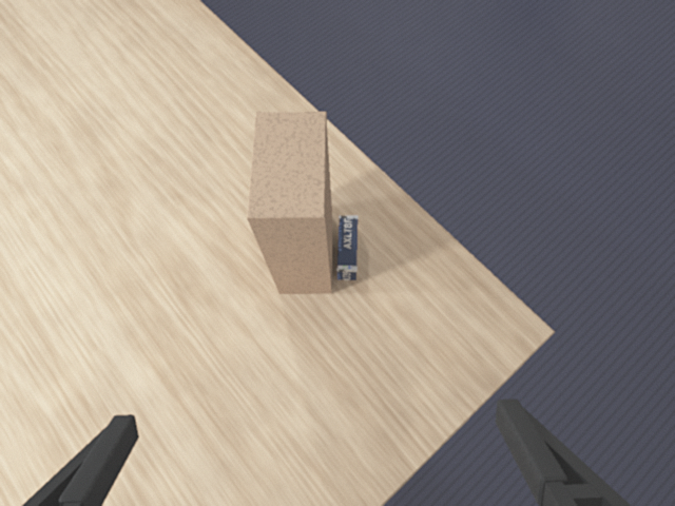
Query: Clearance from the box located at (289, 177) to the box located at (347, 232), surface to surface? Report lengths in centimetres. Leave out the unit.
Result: 0.8
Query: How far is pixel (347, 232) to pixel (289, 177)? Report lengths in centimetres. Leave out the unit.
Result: 18.8
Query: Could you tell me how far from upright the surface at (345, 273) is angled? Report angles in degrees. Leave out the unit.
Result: 2
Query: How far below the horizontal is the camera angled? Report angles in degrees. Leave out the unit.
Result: 67
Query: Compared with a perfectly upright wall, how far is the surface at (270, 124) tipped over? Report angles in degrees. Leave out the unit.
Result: 90
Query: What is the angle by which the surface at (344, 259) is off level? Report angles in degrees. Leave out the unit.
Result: 0
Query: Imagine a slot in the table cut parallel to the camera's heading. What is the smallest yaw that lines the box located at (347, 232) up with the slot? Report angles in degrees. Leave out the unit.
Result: 5
